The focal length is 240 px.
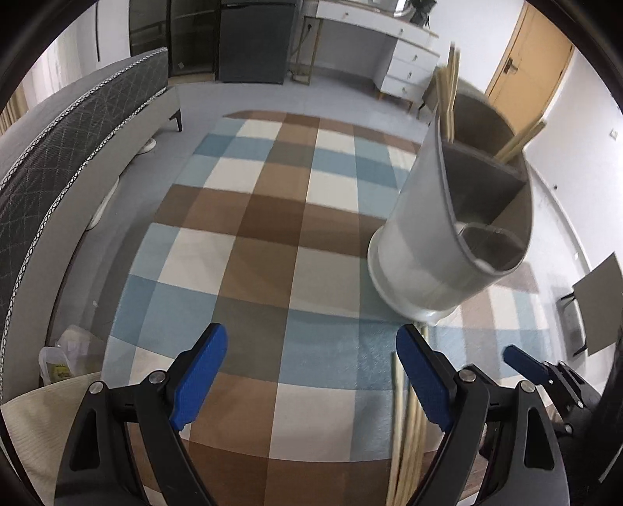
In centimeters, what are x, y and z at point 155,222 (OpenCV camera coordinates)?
(-17.1, -4.7, 22.2)

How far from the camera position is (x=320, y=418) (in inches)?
6.29

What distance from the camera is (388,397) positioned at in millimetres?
175

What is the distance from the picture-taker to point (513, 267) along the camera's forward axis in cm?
12.8

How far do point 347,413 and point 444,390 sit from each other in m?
0.126

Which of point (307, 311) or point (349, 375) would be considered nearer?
point (349, 375)

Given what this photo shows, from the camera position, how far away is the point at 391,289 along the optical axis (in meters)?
0.199

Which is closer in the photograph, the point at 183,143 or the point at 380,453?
the point at 380,453

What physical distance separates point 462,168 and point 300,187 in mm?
193

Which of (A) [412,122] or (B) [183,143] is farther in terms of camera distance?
(A) [412,122]

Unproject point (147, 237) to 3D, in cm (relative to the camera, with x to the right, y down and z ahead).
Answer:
(-17.3, -3.0, 21.1)

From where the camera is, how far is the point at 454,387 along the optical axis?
2.56 inches

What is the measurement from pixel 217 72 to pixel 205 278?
182.2 centimetres

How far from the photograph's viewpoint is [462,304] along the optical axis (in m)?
0.236

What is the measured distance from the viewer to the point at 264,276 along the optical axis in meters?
0.214

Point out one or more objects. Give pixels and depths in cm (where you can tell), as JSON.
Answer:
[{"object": "glass tabletop", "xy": [273, 312]}, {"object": "round white plastic utensil holder", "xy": [432, 249], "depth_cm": 14.1}]

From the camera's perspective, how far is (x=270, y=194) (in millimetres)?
267

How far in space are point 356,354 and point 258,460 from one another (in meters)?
0.120
